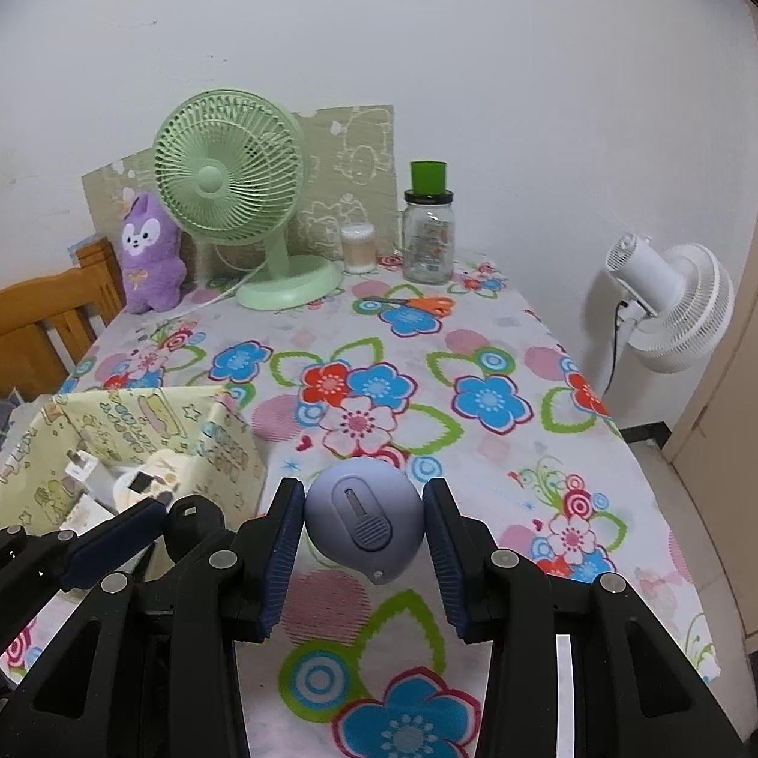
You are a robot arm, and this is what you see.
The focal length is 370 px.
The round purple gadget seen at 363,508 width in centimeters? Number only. 4.1
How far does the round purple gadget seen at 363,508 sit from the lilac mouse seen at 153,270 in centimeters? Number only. 59.2
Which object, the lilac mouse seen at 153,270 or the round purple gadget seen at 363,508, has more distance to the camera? lilac mouse
